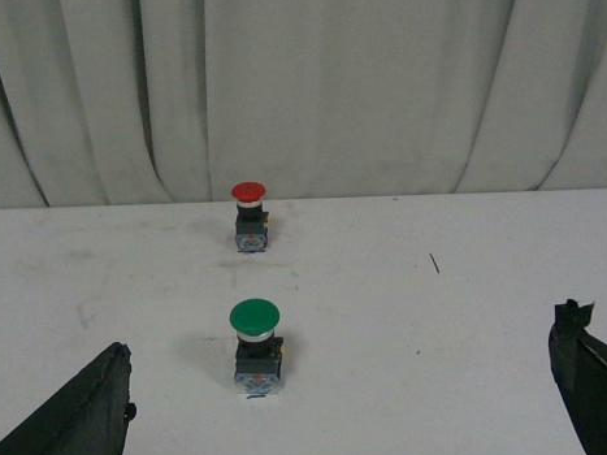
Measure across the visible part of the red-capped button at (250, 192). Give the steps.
Actual size ~ 3.8 cm
Edges: (232, 192), (265, 192)
Size in the image = 265 - 232 = 33 px
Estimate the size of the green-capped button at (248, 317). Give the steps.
Actual size ~ 3.6 cm
Edges: (230, 317), (278, 317)
Size in the image = 278 - 230 = 48 px
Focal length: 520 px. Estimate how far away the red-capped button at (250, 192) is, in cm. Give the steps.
Depth = focal length * actual size / size in the image = 520 * 3.8 / 33 = 59.9 cm
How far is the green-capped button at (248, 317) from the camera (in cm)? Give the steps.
Depth = focal length * actual size / size in the image = 520 * 3.6 / 48 = 39.0 cm
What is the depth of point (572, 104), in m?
0.624
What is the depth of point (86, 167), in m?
0.677
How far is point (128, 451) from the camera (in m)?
0.381
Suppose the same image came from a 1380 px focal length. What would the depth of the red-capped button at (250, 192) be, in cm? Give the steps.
Depth = focal length * actual size / size in the image = 1380 * 3.8 / 33 = 158.9 cm
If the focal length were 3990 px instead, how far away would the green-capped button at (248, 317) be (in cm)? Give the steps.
Depth = focal length * actual size / size in the image = 3990 * 3.6 / 48 = 299.2 cm
